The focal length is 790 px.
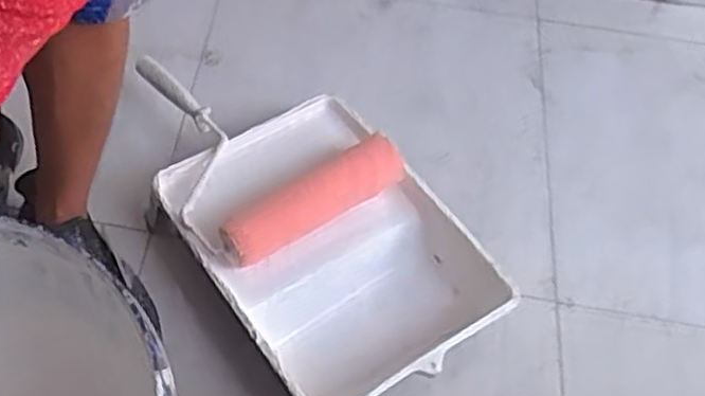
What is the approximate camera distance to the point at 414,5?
1241 millimetres

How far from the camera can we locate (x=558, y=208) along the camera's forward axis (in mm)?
1082

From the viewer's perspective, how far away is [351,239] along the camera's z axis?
93.2 cm

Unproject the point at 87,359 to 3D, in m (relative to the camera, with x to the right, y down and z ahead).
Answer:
(-0.216, 0.132, 0.623)

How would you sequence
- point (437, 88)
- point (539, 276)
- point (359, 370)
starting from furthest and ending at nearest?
point (437, 88)
point (539, 276)
point (359, 370)

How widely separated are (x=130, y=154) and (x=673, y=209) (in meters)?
0.732

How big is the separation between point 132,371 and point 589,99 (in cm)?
82.7

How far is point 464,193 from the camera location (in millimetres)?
1039

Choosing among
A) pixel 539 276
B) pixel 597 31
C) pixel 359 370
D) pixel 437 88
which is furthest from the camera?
pixel 597 31

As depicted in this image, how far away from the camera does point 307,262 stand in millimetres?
902

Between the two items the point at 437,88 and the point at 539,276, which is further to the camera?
the point at 437,88

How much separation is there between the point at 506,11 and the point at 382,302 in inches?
22.68

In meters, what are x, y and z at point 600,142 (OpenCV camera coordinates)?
(0.345, -0.079, 1.164)

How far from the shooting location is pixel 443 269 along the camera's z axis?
97.4cm

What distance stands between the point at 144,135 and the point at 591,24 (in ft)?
2.382

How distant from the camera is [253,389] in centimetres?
85.6

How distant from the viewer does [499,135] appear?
112.2 centimetres

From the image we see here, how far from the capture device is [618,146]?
1.165m

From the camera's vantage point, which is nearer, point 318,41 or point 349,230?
point 349,230

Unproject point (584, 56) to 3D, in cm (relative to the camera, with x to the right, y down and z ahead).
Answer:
(34.7, -21.5, 124.3)

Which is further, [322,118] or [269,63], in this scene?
[269,63]

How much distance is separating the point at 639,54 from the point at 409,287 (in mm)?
572

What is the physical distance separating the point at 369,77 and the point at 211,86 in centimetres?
23.1
